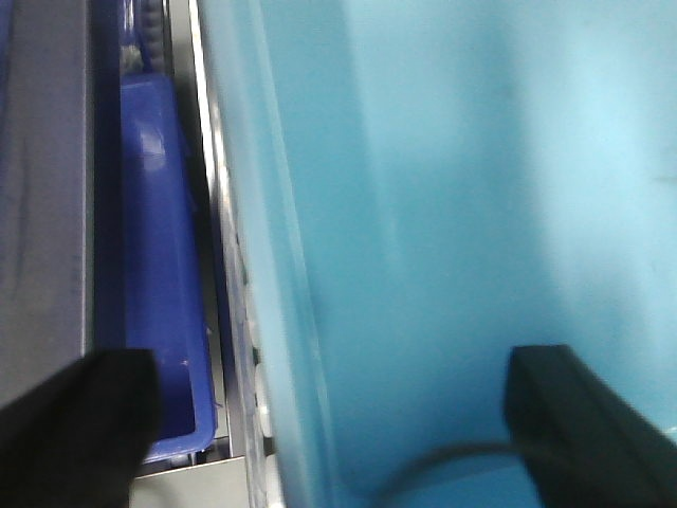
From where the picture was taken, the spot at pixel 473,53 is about 213 millimeters away.
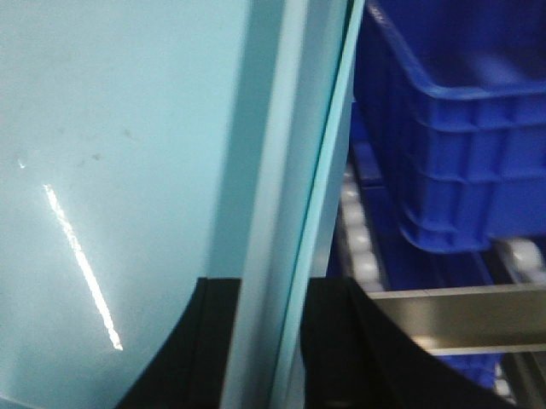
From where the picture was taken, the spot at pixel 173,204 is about 209 millimeters away.
